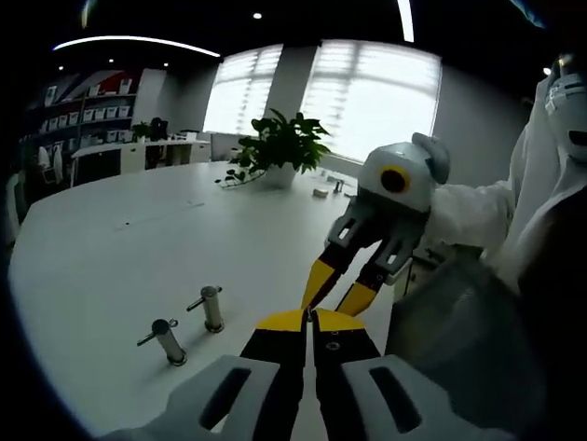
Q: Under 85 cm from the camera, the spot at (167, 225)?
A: Yes.
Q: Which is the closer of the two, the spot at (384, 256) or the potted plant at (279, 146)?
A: The spot at (384, 256).
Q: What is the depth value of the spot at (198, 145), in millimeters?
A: Depth: 2822 mm.
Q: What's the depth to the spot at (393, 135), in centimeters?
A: I'd estimate 202.6 cm.
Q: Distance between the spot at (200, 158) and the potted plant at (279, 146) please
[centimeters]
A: I get 266.6 cm.
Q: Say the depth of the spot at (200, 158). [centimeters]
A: The camera is 291.9 cm from the spot at (200, 158).
